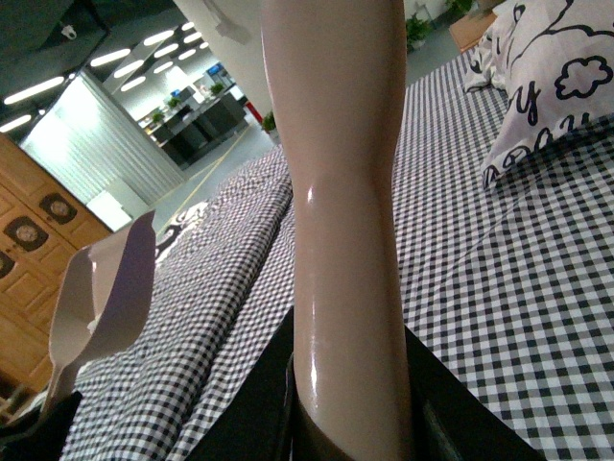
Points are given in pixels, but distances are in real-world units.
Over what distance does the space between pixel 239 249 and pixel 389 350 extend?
103.2 cm

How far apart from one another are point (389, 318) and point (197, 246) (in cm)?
128.7

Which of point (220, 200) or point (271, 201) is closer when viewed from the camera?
point (271, 201)

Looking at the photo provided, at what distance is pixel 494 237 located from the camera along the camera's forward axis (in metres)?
0.619

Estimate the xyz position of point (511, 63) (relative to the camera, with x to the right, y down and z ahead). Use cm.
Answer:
(37.7, -31.5, 69.7)

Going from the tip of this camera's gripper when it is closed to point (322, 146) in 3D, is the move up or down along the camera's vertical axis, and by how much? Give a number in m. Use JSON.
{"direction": "up", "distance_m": 0.043}

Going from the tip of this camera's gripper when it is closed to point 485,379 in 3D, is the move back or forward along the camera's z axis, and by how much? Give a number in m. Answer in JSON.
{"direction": "forward", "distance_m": 0.357}

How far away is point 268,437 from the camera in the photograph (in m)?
0.062

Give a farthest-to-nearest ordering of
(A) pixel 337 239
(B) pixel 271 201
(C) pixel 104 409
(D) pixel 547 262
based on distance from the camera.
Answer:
(B) pixel 271 201, (C) pixel 104 409, (D) pixel 547 262, (A) pixel 337 239

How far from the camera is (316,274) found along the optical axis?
79 mm

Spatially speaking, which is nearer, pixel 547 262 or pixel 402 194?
pixel 547 262

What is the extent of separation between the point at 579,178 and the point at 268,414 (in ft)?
2.327

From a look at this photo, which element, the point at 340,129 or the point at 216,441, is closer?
the point at 216,441

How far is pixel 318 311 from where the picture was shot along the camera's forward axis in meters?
0.076

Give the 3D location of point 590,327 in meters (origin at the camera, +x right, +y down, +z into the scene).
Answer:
(0.321, 0.104, 0.429)

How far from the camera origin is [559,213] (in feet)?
1.889

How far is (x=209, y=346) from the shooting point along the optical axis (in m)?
0.843

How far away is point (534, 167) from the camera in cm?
69.1

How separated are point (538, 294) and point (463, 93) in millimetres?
797

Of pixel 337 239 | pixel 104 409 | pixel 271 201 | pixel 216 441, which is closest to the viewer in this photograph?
pixel 216 441

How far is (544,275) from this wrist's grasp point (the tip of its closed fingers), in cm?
51.9

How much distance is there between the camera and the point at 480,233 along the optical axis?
2.131 ft

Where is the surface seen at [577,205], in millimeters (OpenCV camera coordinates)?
(405, -45, 568)

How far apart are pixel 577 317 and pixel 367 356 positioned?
19.23 inches

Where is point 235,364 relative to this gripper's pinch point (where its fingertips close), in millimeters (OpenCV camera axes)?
(-156, 245, 687)

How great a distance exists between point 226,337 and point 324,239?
0.863 meters

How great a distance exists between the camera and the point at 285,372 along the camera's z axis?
74 mm
